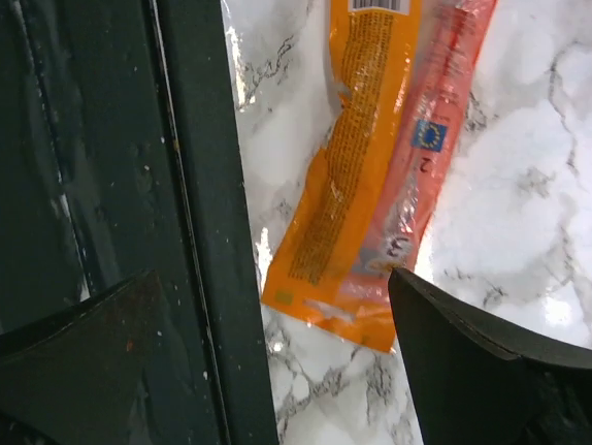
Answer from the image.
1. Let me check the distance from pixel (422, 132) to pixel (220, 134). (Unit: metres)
Looks like 0.098 m.
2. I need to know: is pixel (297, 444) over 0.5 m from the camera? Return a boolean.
false
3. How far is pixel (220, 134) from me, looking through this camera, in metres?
Estimated at 0.206 m.
